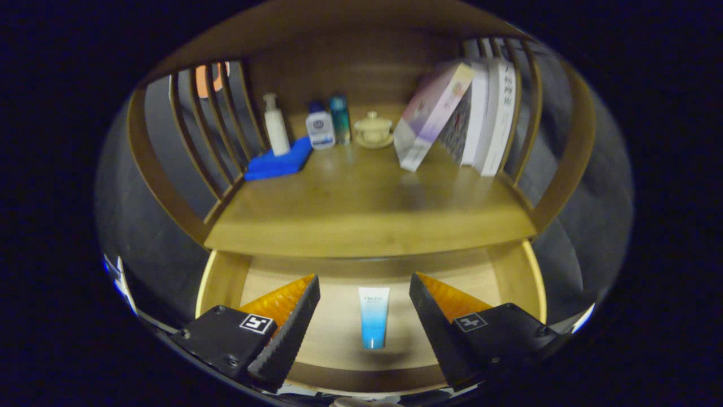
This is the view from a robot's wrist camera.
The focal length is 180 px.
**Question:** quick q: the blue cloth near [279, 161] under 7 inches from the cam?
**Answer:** no

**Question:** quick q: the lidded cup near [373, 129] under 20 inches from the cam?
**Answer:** yes

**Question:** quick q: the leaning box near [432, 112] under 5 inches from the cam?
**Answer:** no

